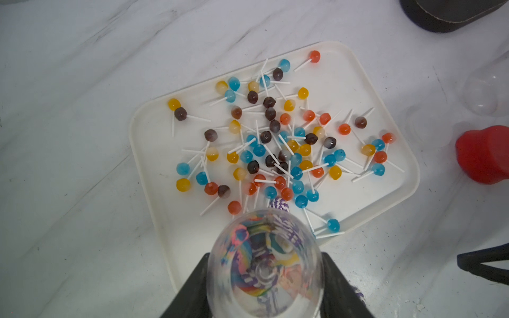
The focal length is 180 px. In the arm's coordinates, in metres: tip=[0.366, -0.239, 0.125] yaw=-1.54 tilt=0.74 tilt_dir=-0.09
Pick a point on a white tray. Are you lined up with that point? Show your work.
White tray: pixel (336, 82)
Where the gripper would land, going straight down: (263, 260)
Error right in the image: about 0.113 m
Error up in the image: about 0.184 m
Image right, in the arm's axes = (cos(yaw), sin(yaw)) = (cos(-1.54), sin(-1.54)) = (0.031, -1.000)
Image up, in the arm's axes = (-sin(yaw), cos(yaw)) = (1.000, 0.031)
Move = error right * image right + error up * image up = 0.113 * (0.031, -1.000) + 0.184 * (1.000, 0.031) = (0.188, -0.107) m
Goal = tip + move = (0.366, -0.239) + (0.188, -0.107) = (0.554, -0.346) m
Distance to move = sqrt(0.188^2 + (-0.107)^2) = 0.216 m
Lined up (within 0.02 m)? 0.216 >= 0.02, so no
